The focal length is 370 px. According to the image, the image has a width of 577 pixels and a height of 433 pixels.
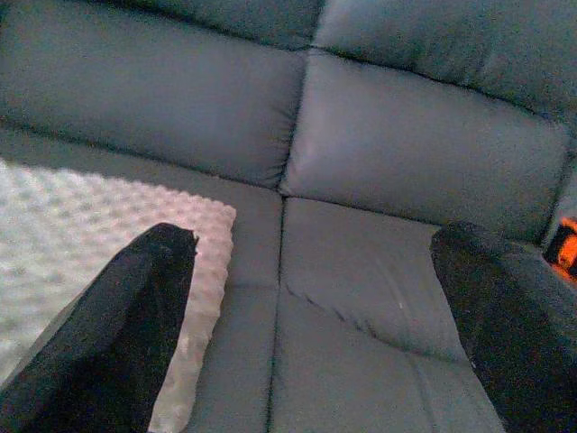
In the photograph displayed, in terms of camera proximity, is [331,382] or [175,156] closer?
[331,382]

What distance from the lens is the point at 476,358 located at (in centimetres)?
7.9

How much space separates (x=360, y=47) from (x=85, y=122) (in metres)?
0.496

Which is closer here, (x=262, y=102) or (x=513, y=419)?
(x=513, y=419)

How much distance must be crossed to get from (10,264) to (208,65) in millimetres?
465

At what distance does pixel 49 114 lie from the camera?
0.603 meters

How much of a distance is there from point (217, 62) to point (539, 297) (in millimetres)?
640

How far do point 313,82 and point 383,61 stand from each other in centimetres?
13.6

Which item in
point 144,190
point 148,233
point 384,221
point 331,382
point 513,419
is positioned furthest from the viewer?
point 384,221

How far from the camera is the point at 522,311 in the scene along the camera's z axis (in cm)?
6.5

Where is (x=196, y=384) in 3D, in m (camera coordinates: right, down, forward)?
(-0.067, 0.127, 0.263)

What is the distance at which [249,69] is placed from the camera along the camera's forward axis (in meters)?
0.630

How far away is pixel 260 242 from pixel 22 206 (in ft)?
0.823

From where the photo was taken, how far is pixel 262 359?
0.306 m

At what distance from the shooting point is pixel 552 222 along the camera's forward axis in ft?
2.332

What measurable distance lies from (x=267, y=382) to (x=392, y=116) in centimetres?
51.0

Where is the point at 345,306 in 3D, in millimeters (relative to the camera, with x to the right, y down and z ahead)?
(64, 105, 400)

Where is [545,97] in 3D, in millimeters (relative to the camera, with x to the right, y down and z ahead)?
(497, -219, 691)

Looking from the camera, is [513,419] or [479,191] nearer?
[513,419]

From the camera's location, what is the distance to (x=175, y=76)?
2.001 feet

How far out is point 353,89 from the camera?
0.643m

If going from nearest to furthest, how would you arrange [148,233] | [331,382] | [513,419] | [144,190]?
[513,419]
[148,233]
[331,382]
[144,190]

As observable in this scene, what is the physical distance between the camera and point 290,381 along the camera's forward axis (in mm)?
297
